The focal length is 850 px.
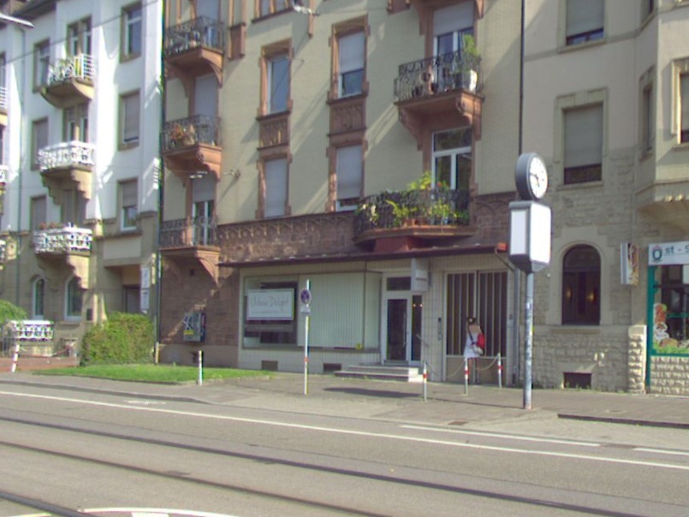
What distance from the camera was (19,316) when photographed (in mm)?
36512

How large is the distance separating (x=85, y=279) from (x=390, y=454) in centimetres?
2812

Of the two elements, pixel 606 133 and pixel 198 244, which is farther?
pixel 198 244

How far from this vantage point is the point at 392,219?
83.7 ft

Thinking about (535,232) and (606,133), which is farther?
(606,133)

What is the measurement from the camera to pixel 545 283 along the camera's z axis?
2162 cm

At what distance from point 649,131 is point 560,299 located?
4.59 meters

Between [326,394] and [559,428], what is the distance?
7553mm

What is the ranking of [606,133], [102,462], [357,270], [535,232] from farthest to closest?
[357,270] > [606,133] > [535,232] > [102,462]

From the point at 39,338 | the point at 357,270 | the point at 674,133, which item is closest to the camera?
the point at 674,133

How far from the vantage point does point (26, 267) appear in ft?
136

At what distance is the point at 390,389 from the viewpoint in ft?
73.5

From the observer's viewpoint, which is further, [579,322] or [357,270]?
[357,270]

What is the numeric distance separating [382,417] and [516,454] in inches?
235

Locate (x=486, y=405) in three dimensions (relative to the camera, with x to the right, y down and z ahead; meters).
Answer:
(3.10, 3.10, 18.19)

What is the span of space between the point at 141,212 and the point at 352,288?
457 inches

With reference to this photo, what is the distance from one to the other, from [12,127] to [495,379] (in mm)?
29285

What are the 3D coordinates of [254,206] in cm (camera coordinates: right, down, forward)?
(-302, -171, 3002)

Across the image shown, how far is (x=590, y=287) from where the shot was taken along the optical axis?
80.2 ft

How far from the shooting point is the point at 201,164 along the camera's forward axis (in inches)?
1225

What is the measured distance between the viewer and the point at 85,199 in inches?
1453

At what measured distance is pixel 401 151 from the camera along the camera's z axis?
25.5 metres

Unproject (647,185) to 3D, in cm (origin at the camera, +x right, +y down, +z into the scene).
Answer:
(693, -163, 1905)
